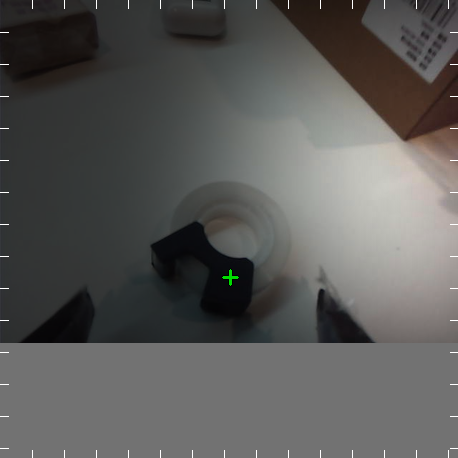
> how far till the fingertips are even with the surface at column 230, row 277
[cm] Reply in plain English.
Measured along the approach axis, the fingertips are short of the surface at column 230, row 277 by 1.8 cm.
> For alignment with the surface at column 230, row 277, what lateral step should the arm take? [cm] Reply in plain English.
Laterally, the surface at column 230, row 277 lies away from the gripper tips by 0.8 cm to the right.
